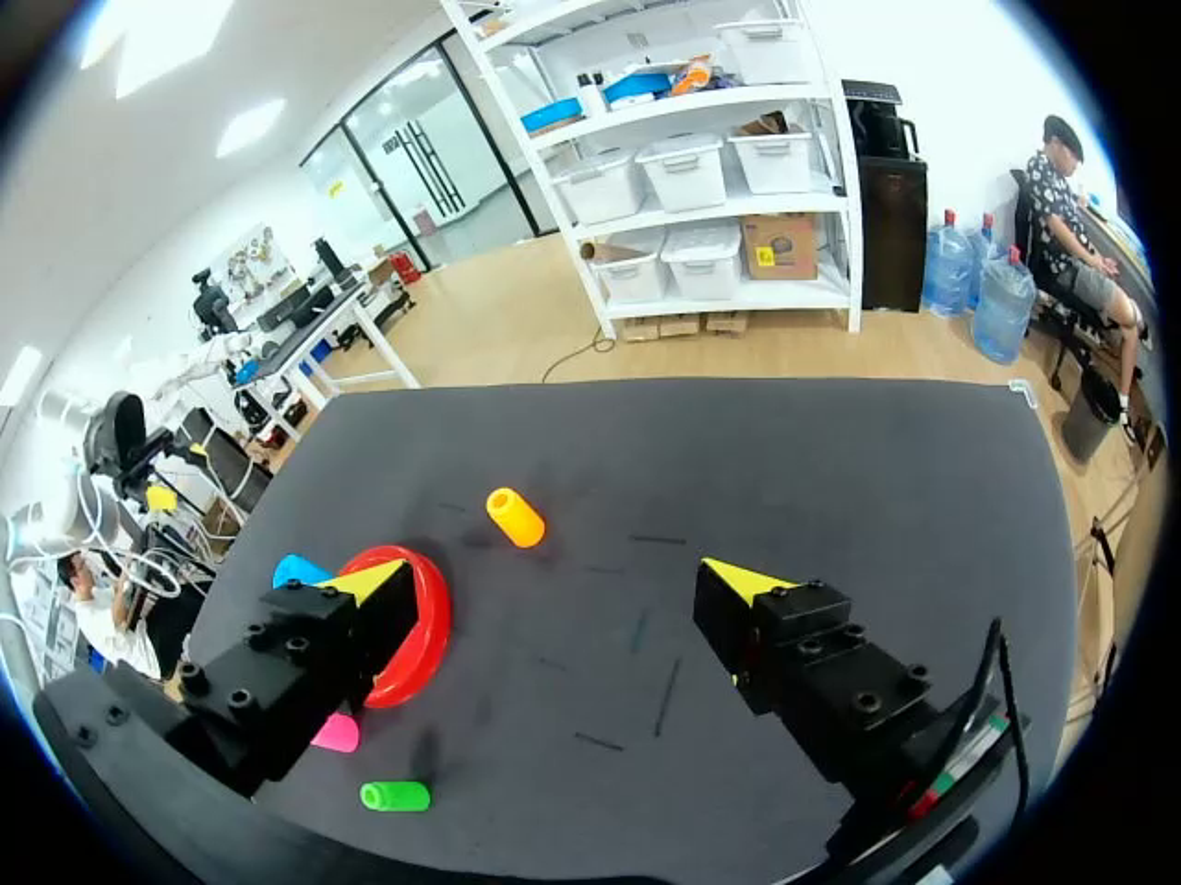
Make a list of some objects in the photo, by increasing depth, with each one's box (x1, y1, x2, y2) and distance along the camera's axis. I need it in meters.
red plate: [340, 546, 452, 708], 0.268 m
orange plastic cup: [487, 489, 546, 548], 0.303 m
white plastic storage bin: [729, 133, 812, 194], 0.917 m
white plastic storage bin: [635, 135, 727, 212], 1.019 m
white metal shelf: [572, 171, 847, 240], 1.051 m
white plastic storage bin: [554, 149, 644, 225], 1.169 m
white metal shelf: [607, 260, 851, 319], 1.200 m
cardboard box: [742, 214, 817, 280], 1.209 m
white plastic storage bin: [661, 219, 742, 301], 1.262 m
cardboard box: [705, 312, 749, 336], 1.411 m
white plastic storage bin: [596, 227, 670, 304], 1.464 m
cardboard box: [659, 313, 701, 337], 1.554 m
cardboard box: [620, 317, 661, 343], 1.625 m

